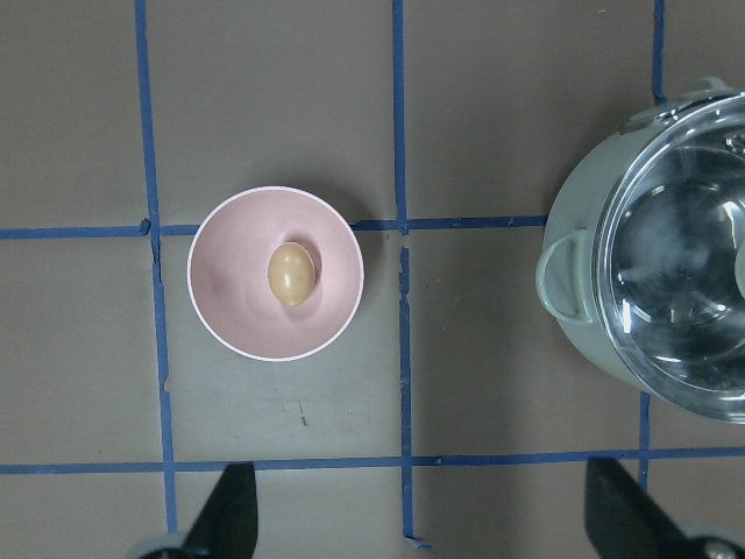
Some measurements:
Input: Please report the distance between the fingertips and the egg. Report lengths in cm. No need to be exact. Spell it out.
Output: thirty-four centimetres
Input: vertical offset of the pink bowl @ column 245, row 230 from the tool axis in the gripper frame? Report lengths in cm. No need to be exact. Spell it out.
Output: up seven centimetres
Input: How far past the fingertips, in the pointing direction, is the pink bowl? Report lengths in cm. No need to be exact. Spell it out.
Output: thirty-five centimetres
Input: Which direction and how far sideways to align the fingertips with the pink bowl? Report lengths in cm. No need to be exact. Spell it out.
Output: left fourteen centimetres
